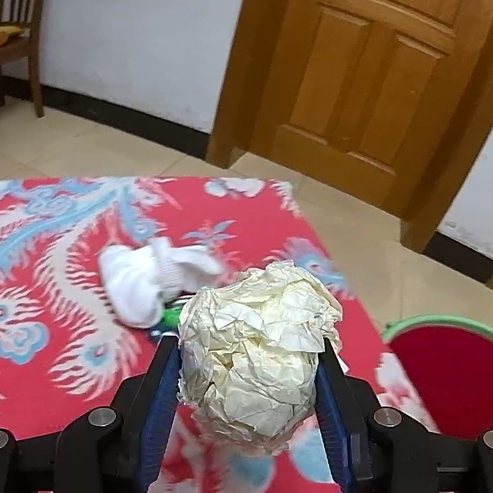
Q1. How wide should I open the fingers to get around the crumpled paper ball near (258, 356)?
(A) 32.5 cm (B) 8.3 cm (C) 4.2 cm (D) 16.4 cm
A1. (C)

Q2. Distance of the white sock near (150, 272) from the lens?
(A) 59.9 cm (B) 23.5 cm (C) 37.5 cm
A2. (B)

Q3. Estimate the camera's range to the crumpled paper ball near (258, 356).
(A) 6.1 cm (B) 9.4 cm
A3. (B)

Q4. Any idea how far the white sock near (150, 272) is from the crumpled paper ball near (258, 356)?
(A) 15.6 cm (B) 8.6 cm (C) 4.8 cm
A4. (A)

